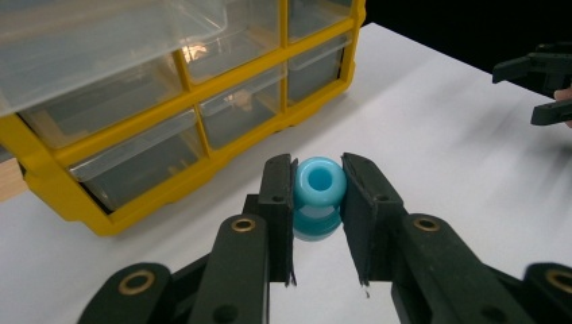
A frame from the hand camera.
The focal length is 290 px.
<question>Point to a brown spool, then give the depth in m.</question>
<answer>I don't see the brown spool anywhere in the frame.</answer>
<question>Report the depth value at the small light-blue spool. Measure in m.</question>
<answer>Looks like 0.093 m.</answer>
